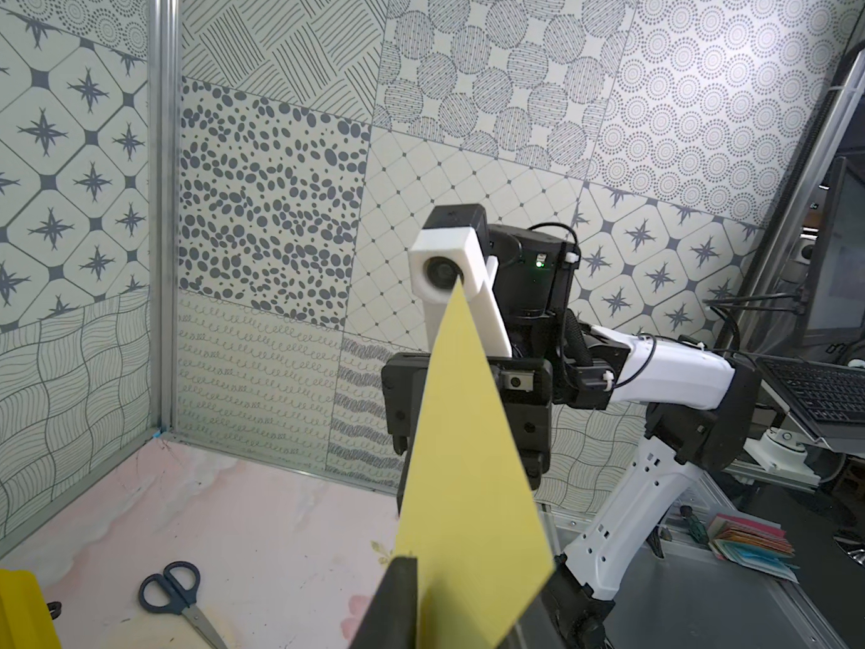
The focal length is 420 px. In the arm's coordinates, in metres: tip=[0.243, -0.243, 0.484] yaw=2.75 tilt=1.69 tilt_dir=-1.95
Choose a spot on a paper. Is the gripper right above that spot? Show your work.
Paper: pixel (471, 530)
Going straight down, the gripper lands at: (453, 578)
Error right in the picture ≈ 0.001 m
Error up in the picture ≈ -0.005 m (measured in the arm's xy plane; from this camera angle, the point appears above the landing spot)
Picture right, in the arm's axes = (cos(yaw), sin(yaw)) = (cos(2.75), sin(2.75)) = (-0.924, 0.382)
Picture up, in the arm's axes = (-sin(yaw), cos(yaw)) = (-0.382, -0.924)
Move = error right × picture right + error up × picture up = 0.001 × (-0.924, 0.382) + (-0.005) × (-0.382, -0.924) = (0.001, 0.005) m
New position = tip + move = (0.243, -0.243) + (0.001, 0.005) = (0.244, -0.238) m
Length of the move = √(0.001² + 0.005²) = 0.005 m
Lined up (within 0.02 m)? 0.005 < 0.02, so yes
